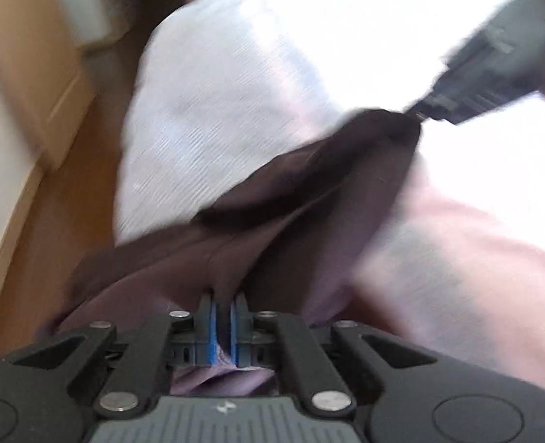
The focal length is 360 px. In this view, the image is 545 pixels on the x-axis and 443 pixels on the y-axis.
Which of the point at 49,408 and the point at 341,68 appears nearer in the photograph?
the point at 49,408

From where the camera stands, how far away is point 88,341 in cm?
7.8

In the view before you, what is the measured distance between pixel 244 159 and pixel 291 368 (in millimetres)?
450

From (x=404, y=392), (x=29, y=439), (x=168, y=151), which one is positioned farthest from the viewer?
(x=168, y=151)

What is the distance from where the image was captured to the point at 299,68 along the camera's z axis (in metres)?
0.650

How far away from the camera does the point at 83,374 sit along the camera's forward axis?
66 millimetres

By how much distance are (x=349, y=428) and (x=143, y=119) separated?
25.40 inches

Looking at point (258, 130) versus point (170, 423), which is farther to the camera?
point (258, 130)

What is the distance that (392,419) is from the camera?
0.056 metres

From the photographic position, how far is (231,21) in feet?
2.705

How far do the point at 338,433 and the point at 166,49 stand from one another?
870mm

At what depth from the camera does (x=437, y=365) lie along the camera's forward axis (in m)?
0.071

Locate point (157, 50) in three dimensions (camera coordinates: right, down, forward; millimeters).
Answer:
(-267, -413, 760)

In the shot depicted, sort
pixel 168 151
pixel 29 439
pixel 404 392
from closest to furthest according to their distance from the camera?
pixel 29 439 < pixel 404 392 < pixel 168 151

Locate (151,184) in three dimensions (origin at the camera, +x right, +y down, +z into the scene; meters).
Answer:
(-0.176, -0.055, 0.501)

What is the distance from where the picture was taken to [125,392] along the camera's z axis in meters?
0.061

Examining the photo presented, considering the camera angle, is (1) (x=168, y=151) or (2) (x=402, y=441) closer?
(2) (x=402, y=441)

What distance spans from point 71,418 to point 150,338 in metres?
0.036

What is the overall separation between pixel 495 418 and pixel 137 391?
0.236ft

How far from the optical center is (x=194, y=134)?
553 millimetres

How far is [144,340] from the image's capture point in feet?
0.274

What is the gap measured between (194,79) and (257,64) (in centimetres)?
12.8

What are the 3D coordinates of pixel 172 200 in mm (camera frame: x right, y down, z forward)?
(-135, -28, 475)
